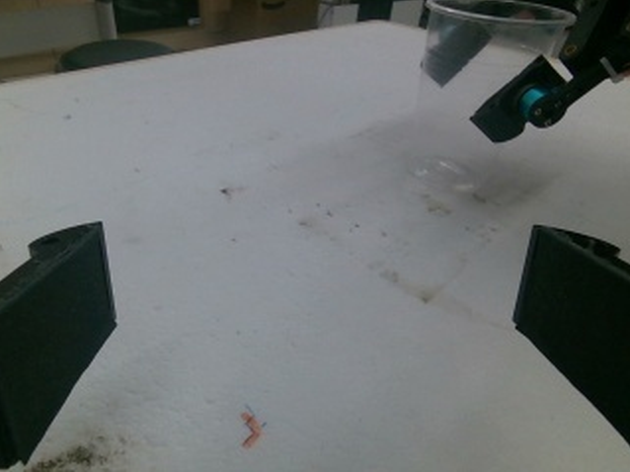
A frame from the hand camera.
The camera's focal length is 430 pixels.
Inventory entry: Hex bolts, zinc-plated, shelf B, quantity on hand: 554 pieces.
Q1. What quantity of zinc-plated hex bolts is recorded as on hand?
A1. The recorded quantity on hand is 554 pieces.

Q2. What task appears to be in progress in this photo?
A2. Gripping a clear plastic cup

Q3. whether the surface at (x=605, y=74) is farther from the viewer than the surface at (x=4, y=378)
Return JSON.
A3. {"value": true}

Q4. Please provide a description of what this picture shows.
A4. The picture shows a stained white tabletop with a transparent plastic cup held by a dark robotic gripper at the upper right, while two dark gripper fingers frame the left and right edges.

Q5. Which lies at a shorter distance from the camera: the surface at (x=230, y=178) or the small orange scrap at (x=251, y=429)? Return JSON.
A5. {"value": "small orange scrap at (x=251, y=429)"}

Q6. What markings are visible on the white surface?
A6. Dark smudges and brownish specks

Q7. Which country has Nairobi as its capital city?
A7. Nairobi is the capital city of Kenya.

Q8. Estimate how far from the lens the surface at (x=522, y=411) is. Give it in centimeters. Return JSON.
A8. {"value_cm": 14.9}

